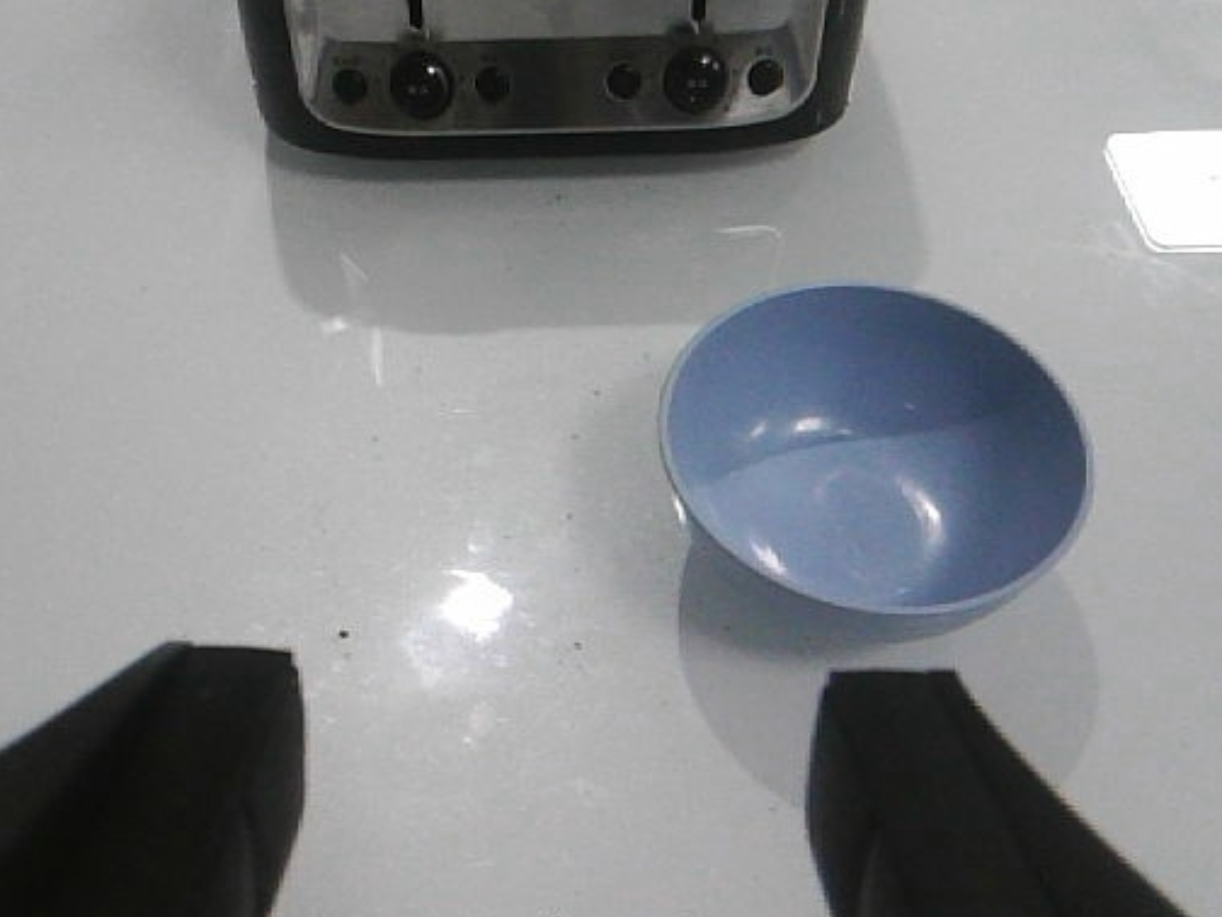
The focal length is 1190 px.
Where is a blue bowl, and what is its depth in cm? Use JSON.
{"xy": [869, 445], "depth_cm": 43.1}
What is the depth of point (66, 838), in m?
0.083
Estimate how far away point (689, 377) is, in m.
0.401
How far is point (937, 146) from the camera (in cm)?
54.9
